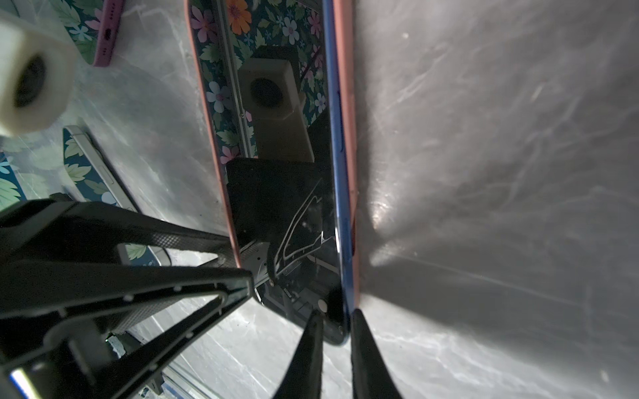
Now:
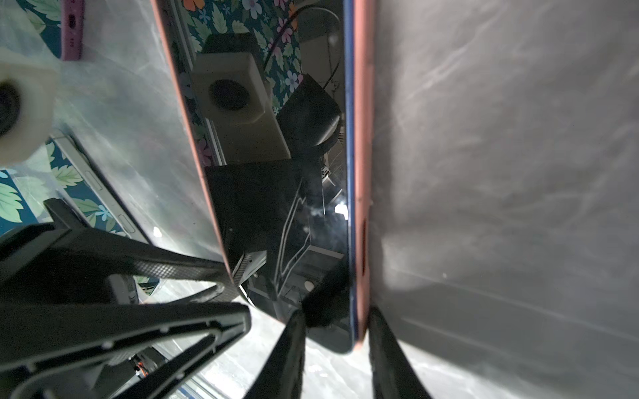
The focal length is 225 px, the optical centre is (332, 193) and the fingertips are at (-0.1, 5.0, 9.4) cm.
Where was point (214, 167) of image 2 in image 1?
[238, 159]
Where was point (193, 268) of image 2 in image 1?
[198, 239]
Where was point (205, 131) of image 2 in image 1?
[221, 134]
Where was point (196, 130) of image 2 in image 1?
[216, 129]
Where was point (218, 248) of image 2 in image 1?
[224, 228]
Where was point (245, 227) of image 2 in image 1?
[257, 217]
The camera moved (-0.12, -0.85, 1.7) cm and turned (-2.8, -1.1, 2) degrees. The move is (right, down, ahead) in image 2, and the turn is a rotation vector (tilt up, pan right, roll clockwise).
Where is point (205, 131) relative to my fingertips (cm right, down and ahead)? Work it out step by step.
Match in image 1: (221, 134)
Lens distortion: small
Without the rotation = (221, 134) rotated by (2.8, 1.1, -2) degrees = (223, 127)
Disparity in x = 223 - 205 = 18 px
Pixels from centre = 223 - 332 = -109 px
Depth = (focal length · move right - pixels from centre · move ahead) / disparity = (225 · (-0.12) - (-109) · 1.7) / 18 = (-27 - (-185.3)) / 18 = 158.3 / 18 = 8.8 cm
Right of the camera = (x - centre x) · depth / focal length = (205 - 332) · 8.8 / 225 = -5.0 cm
Down from the camera = (y - centre y) · depth / focal length = (131 - 193) · 8.8 / 225 = -2.4 cm
Offset = (right, down, depth) - fingertips = (-5.0, -2.4, 8.8) - (-0.1, 5.0, 9.4) = (-4.9, -7.4, -0.6) cm
Would the fingertips close on that exact spot? no
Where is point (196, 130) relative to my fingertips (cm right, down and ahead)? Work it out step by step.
Match in image 1: (216, 129)
Lens distortion: small
Without the rotation = (216, 129) rotated by (2.8, 1.1, -2) degrees = (217, 122)
Disparity in x = 217 - 196 = 21 px
Pixels from centre = 217 - 332 = -115 px
Depth = (focal length · move right - pixels from centre · move ahead) / disparity = (225 · (-0.12) - (-115) · 1.7) / 21 = (-27 - (-195.5)) / 21 = 168.5 / 21 = 8.0 cm
Right of the camera ≈ -4.9 cm
Down from the camera ≈ -2.1 cm
Offset = (right, down, depth) - fingertips = (-4.9, -2.1, 8.0) - (-0.1, 5.0, 9.4) = (-4.8, -7.1, -1.4) cm
Would the fingertips close on that exact spot? no
